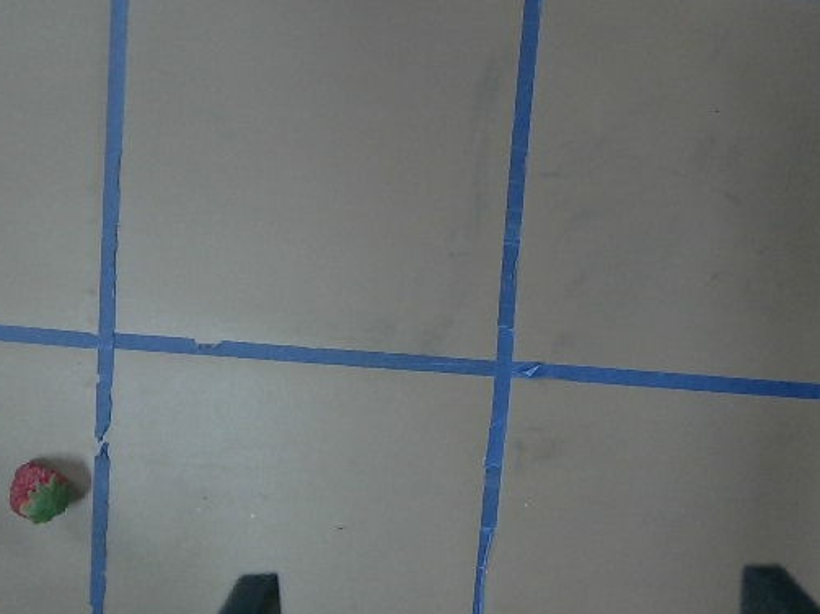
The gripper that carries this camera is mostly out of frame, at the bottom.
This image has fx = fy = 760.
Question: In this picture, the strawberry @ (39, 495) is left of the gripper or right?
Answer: left

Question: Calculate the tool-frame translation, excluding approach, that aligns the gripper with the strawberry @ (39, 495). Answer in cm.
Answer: 25.7 cm to the left, 7.9 cm down

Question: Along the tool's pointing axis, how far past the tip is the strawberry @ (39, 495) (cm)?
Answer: approximately 27.6 cm

